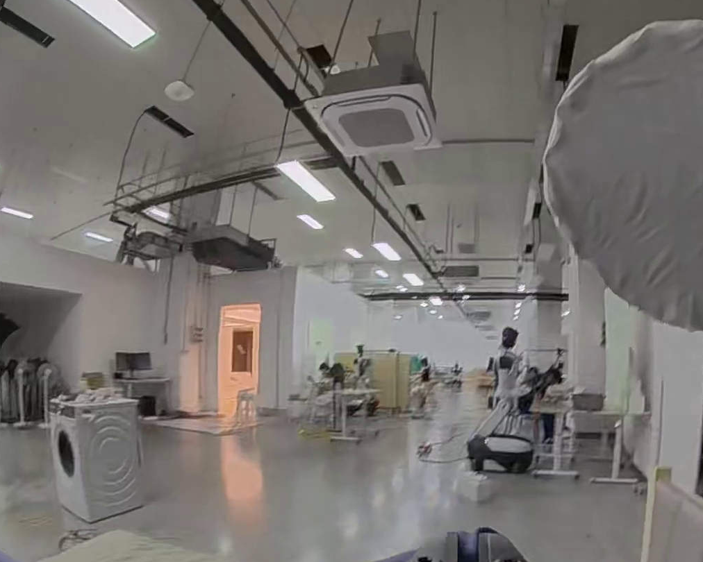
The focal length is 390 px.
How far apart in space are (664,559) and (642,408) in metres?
2.897

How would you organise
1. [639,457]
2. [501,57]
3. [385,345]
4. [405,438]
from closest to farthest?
[639,457] → [501,57] → [405,438] → [385,345]

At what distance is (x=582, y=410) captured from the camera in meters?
3.105

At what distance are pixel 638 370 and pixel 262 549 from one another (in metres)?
3.681

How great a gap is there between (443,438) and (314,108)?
4642 mm

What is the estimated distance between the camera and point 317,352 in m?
7.921

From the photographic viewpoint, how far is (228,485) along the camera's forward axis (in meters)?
3.406

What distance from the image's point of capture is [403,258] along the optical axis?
26.846 ft

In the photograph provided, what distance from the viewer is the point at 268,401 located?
23.977 ft

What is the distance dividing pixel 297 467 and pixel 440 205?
6278 mm

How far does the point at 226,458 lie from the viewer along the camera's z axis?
14.462ft

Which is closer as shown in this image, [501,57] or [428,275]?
[501,57]

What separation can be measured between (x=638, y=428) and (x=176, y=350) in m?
7.924

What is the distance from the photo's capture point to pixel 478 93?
5466 mm

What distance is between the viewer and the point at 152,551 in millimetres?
1109

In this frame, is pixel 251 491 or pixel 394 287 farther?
pixel 394 287

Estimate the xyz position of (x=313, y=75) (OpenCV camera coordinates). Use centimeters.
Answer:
(-70.5, -296.8, 537.6)

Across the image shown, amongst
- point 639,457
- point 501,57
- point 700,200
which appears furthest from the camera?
point 501,57

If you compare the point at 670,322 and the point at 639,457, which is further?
the point at 639,457

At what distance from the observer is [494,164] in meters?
7.057

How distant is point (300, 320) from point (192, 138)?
13.507 feet

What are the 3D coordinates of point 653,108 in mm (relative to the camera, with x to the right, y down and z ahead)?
(624, -439, 666)

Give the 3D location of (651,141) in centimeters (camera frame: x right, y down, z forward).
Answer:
(65.1, -37.2, 70.8)
